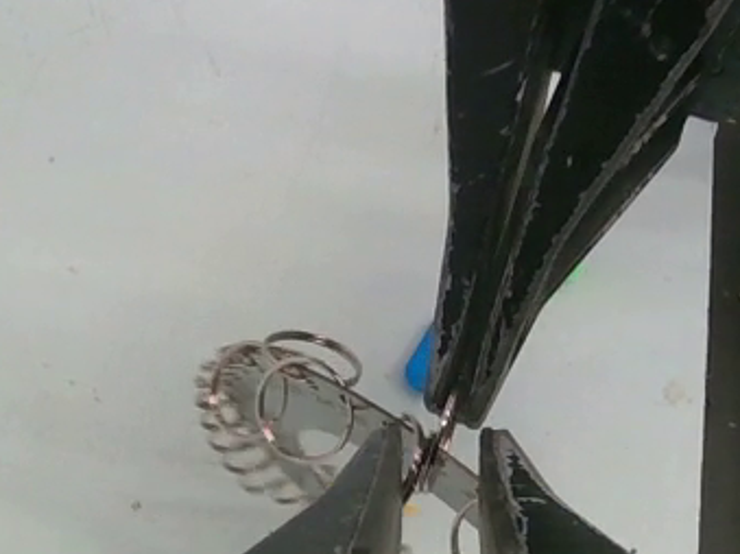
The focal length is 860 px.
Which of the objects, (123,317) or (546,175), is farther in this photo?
(123,317)

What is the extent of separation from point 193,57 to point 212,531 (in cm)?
29.9

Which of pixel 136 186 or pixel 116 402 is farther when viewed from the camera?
pixel 136 186

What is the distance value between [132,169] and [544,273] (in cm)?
38.3

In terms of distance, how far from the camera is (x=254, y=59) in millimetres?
539

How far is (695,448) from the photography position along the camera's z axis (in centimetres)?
39.0

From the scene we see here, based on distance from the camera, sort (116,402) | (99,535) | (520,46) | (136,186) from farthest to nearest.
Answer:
(136,186), (116,402), (99,535), (520,46)

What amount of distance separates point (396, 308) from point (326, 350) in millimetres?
42

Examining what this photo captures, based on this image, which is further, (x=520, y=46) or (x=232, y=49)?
(x=232, y=49)

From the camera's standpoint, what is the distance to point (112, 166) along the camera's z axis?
488 mm

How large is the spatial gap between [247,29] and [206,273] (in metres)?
0.187

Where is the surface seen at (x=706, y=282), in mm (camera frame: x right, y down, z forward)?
(181, 3, 447)

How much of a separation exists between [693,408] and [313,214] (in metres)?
0.222

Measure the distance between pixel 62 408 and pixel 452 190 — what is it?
1.030ft

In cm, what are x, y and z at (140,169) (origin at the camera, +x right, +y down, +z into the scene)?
(-12.5, -5.8, 48.8)

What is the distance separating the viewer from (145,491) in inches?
14.85

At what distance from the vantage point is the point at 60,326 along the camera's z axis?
0.428m

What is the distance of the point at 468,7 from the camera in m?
0.129

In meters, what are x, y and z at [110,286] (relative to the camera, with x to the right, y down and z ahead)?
(-0.130, 0.006, 0.441)

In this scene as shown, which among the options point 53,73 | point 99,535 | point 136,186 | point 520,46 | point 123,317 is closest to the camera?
point 520,46

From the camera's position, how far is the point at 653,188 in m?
0.483

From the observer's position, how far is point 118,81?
0.526 m

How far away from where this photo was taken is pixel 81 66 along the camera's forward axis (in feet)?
1.749
